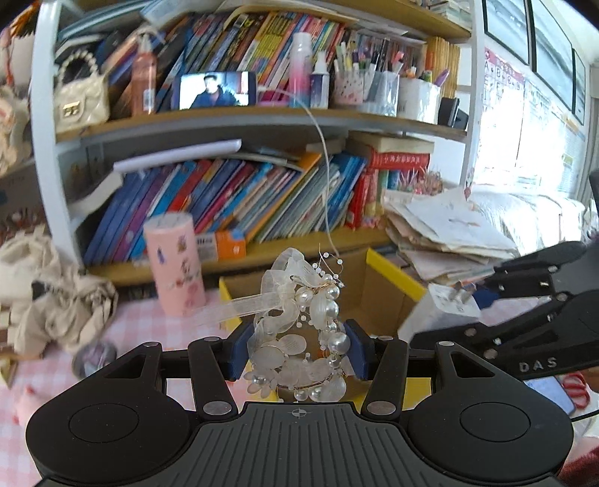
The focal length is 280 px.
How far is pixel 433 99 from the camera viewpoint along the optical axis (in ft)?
1.663

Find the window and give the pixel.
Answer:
[531, 157]

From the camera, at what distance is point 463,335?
14.4 centimetres

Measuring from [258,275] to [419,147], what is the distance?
576mm

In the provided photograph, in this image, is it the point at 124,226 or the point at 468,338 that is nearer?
the point at 468,338

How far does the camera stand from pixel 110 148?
548 millimetres

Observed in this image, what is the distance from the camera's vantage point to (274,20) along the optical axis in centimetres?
39.7

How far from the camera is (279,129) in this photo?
2.066 ft

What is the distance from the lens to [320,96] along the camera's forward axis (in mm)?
452

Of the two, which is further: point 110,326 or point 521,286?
point 110,326

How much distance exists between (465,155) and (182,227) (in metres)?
0.698

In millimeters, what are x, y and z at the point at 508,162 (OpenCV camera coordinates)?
(1140, -538, 1162)

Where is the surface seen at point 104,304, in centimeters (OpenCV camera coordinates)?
(-34.4, 7.8, 39.7)

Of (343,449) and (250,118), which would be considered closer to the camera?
(343,449)

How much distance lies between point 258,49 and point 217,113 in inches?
6.71

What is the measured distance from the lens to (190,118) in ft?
1.277

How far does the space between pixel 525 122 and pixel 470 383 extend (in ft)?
5.904

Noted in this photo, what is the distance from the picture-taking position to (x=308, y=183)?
1.958ft

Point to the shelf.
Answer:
(261,120)
